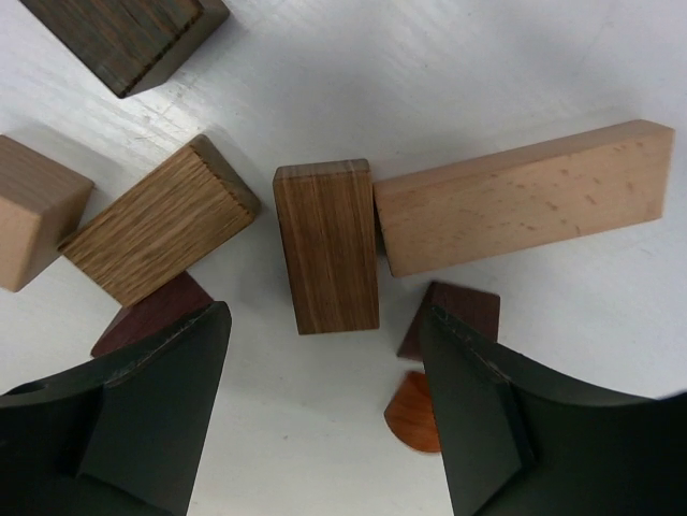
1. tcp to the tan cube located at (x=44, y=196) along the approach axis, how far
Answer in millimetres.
roughly 8 millimetres
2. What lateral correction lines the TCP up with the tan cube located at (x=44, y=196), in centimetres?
left 7.9 centimetres
